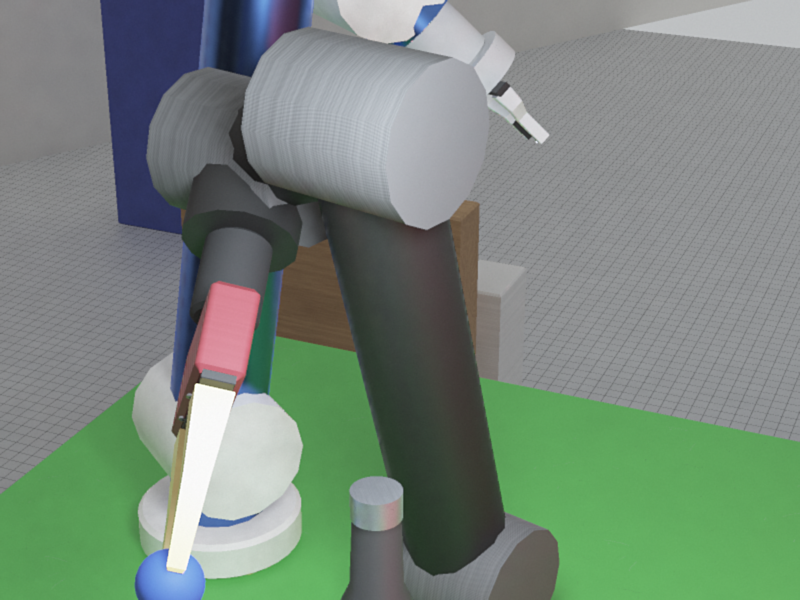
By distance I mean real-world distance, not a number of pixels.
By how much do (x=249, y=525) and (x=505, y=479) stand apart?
26.6cm

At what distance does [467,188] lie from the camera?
898 millimetres

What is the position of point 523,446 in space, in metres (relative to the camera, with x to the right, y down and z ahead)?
(0.121, 0.144, 1.477)

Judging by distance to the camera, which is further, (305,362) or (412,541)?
(305,362)

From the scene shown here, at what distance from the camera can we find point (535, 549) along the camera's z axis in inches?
43.27

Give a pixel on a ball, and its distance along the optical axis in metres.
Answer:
(168, 582), 0.839 metres

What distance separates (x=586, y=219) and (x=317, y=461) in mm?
2266

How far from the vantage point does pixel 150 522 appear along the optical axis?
4.235 feet

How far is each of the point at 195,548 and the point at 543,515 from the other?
320mm

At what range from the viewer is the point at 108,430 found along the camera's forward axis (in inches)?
59.17

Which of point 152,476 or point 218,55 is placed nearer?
point 218,55

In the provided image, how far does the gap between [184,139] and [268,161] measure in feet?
0.377

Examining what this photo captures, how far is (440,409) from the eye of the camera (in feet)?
3.230

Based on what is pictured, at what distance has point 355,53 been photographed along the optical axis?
2.825ft

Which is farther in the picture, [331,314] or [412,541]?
[331,314]

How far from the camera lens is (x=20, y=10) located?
384.2cm

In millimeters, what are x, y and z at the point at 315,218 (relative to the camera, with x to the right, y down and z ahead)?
(-56, -54, 990)

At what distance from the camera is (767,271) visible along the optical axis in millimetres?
3348
